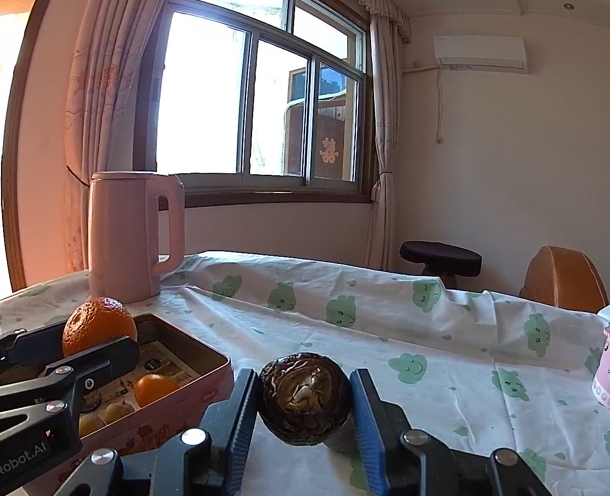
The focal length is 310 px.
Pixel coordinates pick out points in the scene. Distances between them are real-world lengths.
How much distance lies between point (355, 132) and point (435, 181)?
0.750m

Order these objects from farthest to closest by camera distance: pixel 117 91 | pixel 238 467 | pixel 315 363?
pixel 117 91, pixel 315 363, pixel 238 467

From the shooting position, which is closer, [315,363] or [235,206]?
[315,363]

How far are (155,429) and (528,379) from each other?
1.278 feet

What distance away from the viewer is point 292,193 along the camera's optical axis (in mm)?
1786

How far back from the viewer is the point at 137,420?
6.22 inches

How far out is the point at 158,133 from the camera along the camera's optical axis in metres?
1.153

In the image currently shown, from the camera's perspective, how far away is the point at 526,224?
6.272ft

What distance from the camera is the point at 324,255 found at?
2091 mm

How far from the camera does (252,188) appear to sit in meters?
1.633

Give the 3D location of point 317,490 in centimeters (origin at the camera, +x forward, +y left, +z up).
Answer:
(15.7, -0.9, -15.6)

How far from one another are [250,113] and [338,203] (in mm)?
891

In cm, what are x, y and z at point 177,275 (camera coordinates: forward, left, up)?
(53.1, 23.2, -4.5)

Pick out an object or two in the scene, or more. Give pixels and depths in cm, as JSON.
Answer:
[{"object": "brown fruit", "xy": [306, 398], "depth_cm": 9.8}]

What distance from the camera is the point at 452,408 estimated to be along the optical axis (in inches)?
9.41

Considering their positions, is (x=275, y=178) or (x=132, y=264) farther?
(x=275, y=178)

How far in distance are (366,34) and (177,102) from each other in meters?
1.820

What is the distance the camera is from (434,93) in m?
2.259
